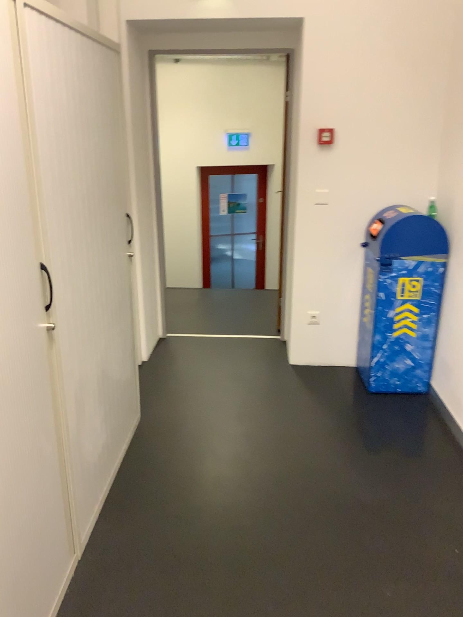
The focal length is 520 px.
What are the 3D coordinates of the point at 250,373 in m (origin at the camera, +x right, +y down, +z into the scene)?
(0.13, 0.48, 3.41)

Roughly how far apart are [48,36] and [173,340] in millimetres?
2659

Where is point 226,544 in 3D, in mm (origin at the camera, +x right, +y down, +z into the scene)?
(-15, 942, 2000)

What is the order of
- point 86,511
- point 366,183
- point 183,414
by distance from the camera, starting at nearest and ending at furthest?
1. point 86,511
2. point 183,414
3. point 366,183

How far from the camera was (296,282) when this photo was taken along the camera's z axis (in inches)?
132

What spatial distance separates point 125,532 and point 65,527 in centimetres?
35

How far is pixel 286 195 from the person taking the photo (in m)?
3.66

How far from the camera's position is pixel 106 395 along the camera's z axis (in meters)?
2.23

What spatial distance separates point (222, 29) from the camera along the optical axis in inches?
123

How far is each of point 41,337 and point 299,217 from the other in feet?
6.94

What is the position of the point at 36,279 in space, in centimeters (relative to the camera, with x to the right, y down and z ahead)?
(-54, -6, 143)

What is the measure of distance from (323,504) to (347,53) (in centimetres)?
240

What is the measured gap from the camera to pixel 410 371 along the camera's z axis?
3102 mm

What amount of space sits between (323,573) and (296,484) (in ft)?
1.63

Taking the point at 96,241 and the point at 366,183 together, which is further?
the point at 366,183

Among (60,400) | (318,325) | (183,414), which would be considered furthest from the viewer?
(318,325)

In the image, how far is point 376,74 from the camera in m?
2.94

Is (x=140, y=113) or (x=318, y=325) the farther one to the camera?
(x=318, y=325)

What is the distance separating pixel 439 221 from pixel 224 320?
1.91 m

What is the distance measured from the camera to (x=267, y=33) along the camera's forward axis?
316 centimetres

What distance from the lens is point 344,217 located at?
3.20 metres

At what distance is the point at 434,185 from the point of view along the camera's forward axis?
3080mm

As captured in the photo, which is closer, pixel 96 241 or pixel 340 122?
pixel 96 241
